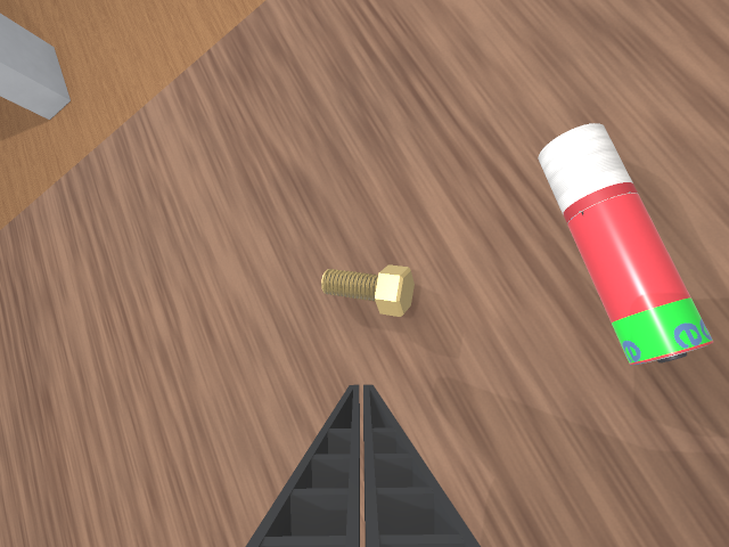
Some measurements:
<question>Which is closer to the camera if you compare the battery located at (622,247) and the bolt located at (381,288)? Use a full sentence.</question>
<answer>Looking at the battery located at (622,247) and the bolt located at (381,288), the camera sits closer to the battery.</answer>
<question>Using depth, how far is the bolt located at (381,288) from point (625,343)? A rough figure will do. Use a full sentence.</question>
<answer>Between the bolt located at (381,288) and point (625,343), the distance is 7 cm.</answer>
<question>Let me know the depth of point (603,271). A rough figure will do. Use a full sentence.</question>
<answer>From the viewpoint of this photo, point (603,271) is 13 cm away.</answer>
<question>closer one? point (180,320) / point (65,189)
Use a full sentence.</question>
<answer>In this photo, of point (180,320) and point (65,189), the one closer to the camera is point (180,320).</answer>
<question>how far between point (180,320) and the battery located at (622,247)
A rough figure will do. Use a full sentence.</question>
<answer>A straight line from point (180,320) to the battery located at (622,247) would be 18 cm long.</answer>
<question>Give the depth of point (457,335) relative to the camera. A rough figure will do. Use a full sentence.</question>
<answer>In this image, the depth of point (457,335) is roughly 16 cm.</answer>
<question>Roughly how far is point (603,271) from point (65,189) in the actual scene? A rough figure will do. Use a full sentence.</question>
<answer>The segment joining point (603,271) and point (65,189) has a length of 27 cm.</answer>
